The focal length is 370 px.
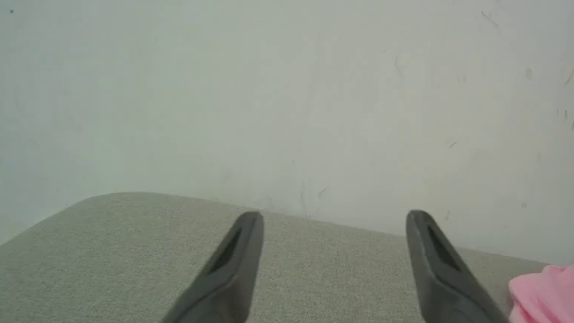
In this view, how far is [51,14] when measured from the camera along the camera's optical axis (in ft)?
2.132

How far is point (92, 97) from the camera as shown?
2.254 feet

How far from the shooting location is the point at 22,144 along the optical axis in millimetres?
756

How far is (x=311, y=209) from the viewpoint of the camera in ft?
2.189

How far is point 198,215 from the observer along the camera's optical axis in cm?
50.4

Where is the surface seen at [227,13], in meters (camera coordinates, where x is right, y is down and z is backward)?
(-0.090, -0.226, -0.586)

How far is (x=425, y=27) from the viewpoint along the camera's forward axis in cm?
52.3

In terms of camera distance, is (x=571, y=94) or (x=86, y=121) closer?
(x=571, y=94)

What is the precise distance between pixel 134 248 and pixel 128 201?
0.148 metres

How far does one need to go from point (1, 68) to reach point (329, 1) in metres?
0.584

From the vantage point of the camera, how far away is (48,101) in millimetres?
710

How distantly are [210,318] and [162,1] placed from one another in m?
0.622

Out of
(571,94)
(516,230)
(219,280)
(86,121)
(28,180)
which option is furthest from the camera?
(28,180)

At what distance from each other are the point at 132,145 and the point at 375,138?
42.9 cm

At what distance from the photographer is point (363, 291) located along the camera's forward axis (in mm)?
353

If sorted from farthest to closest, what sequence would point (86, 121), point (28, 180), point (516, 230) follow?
point (28, 180)
point (86, 121)
point (516, 230)

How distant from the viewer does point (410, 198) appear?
2.027 ft

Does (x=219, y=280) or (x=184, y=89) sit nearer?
(x=219, y=280)

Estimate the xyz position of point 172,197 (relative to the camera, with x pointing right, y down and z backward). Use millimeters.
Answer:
(-163, 53, -562)

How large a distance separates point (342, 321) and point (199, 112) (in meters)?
0.449

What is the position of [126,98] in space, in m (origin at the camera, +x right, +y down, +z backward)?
(-0.270, -0.106, -0.673)

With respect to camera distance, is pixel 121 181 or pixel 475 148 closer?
pixel 475 148

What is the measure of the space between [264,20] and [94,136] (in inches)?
14.85
